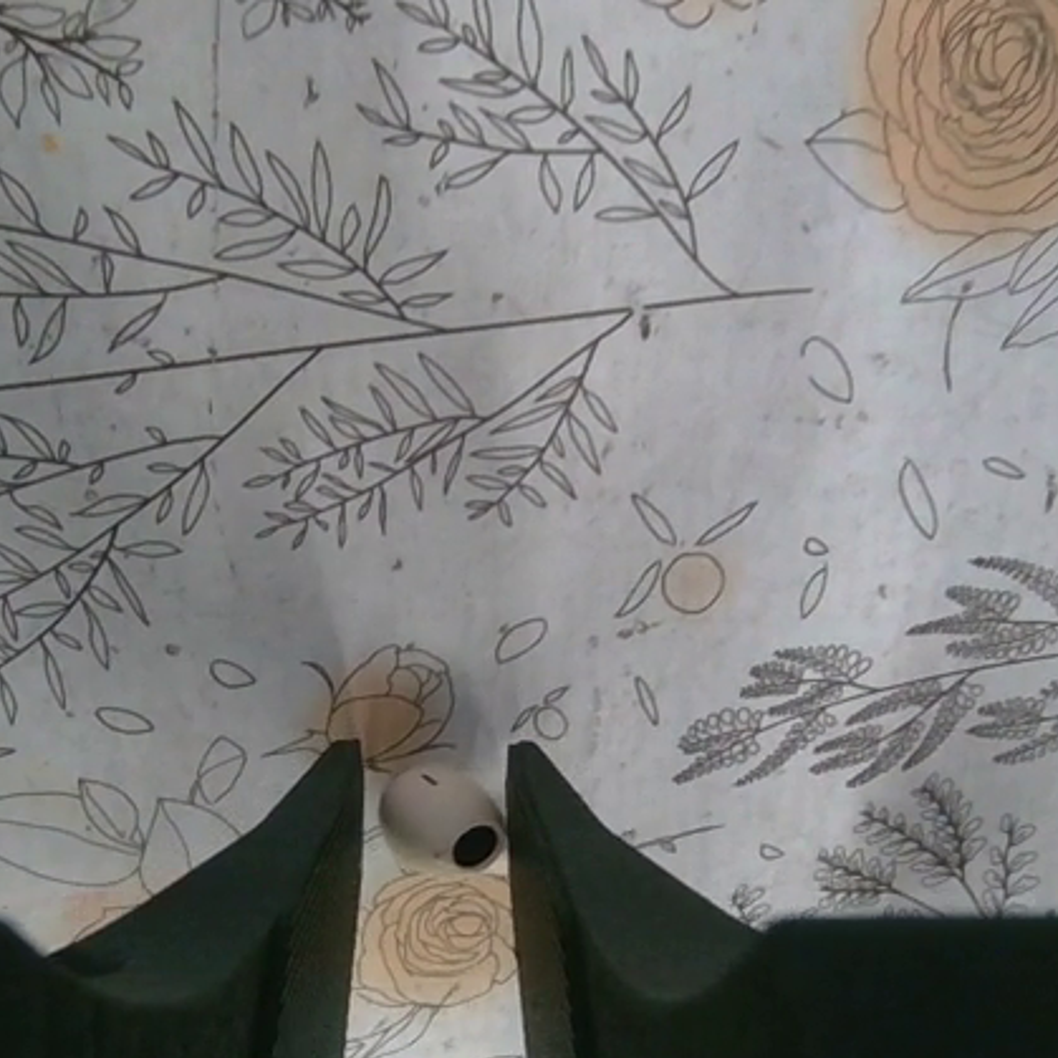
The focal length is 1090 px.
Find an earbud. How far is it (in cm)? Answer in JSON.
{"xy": [445, 832], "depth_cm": 15.3}
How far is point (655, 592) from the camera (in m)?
0.15
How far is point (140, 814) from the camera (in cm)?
15.0
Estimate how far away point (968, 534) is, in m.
0.16
